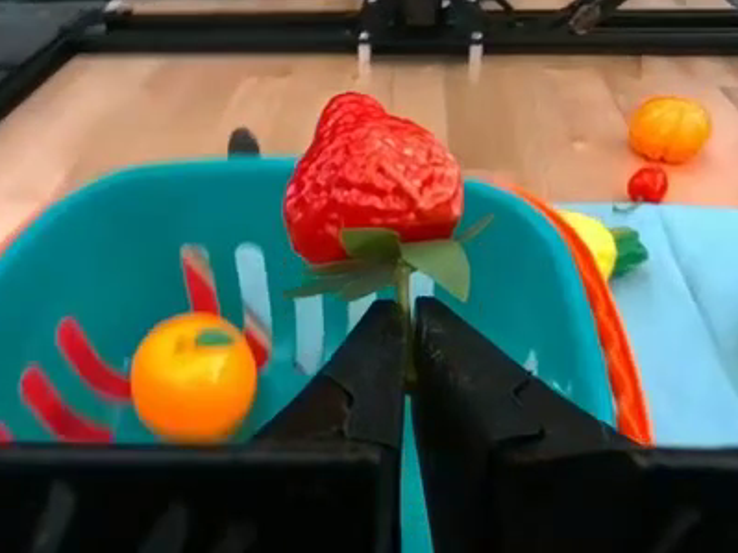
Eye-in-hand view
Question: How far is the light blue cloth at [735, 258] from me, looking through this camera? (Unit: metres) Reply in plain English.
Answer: The light blue cloth at [735, 258] sits 0.340 metres from the camera.

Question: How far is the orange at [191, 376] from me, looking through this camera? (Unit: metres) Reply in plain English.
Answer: The orange at [191, 376] sits 0.239 metres from the camera.

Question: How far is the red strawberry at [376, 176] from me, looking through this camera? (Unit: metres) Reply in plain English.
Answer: The red strawberry at [376, 176] sits 0.110 metres from the camera.

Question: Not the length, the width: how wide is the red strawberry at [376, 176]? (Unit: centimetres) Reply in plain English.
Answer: For the red strawberry at [376, 176], the width is 3.3 centimetres.

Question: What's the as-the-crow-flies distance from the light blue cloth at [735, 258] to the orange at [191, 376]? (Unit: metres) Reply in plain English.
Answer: Straight-line distance, the light blue cloth at [735, 258] to the orange at [191, 376]: 0.304 metres.

